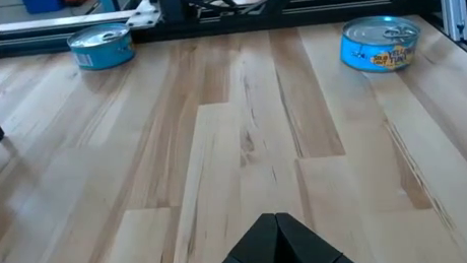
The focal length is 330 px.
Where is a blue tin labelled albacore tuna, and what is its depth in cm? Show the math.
Pixel: (380, 38)
Edges: (341, 44), (416, 44)
Apparent size = 416 − 341 = 75 px
Actual size ≈ 8.0 cm
Distance = focal length × actual size / apparent size = 330 × 8.0 / 75 = 35.2 cm
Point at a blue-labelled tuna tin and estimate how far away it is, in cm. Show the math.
Pixel: (99, 44)
Edges: (73, 55), (130, 38)
Apparent size = √((130 − 73)² + (55 − 38)²) = 59 px
Actual size ≈ 7.9 cm
Distance = focal length × actual size / apparent size = 330 × 7.9 / 59 = 44.2 cm
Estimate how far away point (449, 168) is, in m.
0.249
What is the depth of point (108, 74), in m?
0.434
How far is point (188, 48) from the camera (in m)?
0.475
